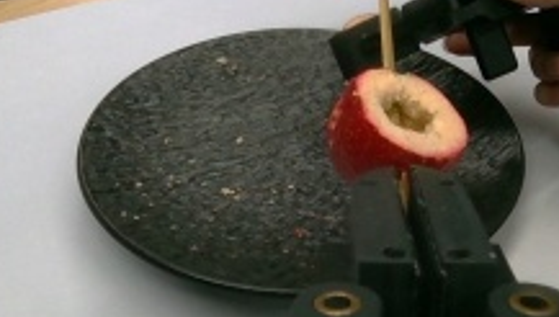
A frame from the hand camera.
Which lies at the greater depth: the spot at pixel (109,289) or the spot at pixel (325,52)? spot at pixel (325,52)
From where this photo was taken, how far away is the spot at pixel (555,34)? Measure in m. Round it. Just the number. 0.26
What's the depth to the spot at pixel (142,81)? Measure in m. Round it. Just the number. 0.31
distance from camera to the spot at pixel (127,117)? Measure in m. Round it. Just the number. 0.28
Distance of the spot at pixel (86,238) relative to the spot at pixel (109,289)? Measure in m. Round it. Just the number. 0.03
